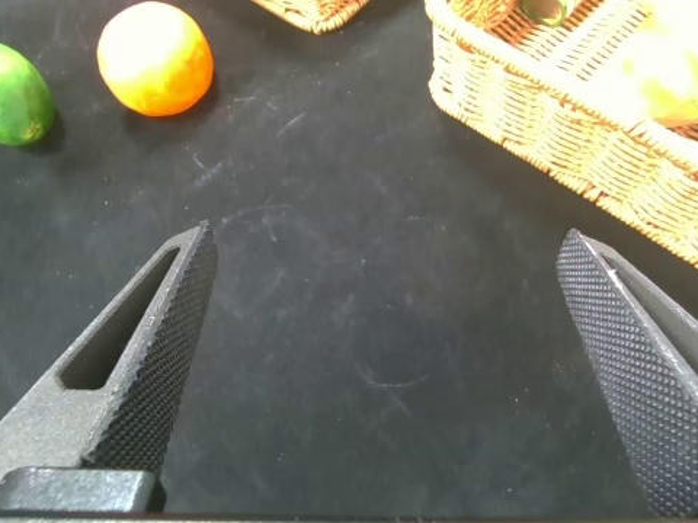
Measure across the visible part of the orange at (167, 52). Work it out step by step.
Physical size ≈ 7.0 cm
Edges: (110, 86), (201, 32)
Size in the image = √((201 - 110)² + (86 - 32)²) = 106 px
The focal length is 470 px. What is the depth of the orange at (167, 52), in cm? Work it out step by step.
Distance = focal length · physical size / size in the image = 470 · 7.0 / 106 = 31.0 cm
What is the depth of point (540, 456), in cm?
22.1
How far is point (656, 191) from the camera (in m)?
0.22
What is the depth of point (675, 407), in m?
0.08
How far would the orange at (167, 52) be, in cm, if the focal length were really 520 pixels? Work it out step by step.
Distance = focal length · physical size / size in the image = 520 · 7.0 / 106 = 34.3 cm
